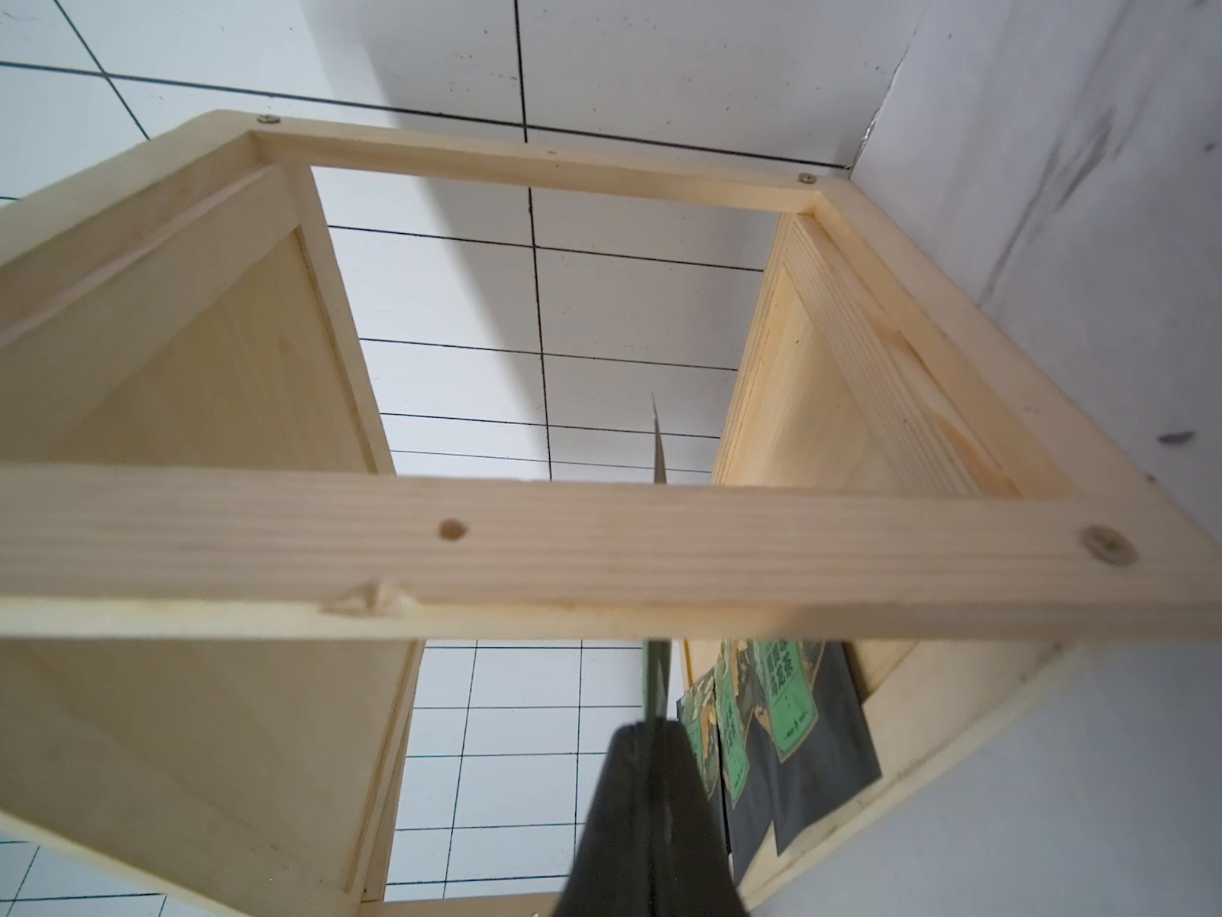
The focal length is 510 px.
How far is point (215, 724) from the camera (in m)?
0.156
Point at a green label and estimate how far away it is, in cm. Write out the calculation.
Position in the image: (732, 733)
Endpoints: (719, 657), (740, 794)
Size in the image = √((740 − 719)² + (794 − 657)²) = 139 px
Real size ≈ 6.6 cm
Distance = focal length × real size ÷ size in the image = 510 × 6.6 ÷ 139 = 24.2 cm
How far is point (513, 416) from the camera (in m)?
0.394
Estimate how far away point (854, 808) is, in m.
0.142
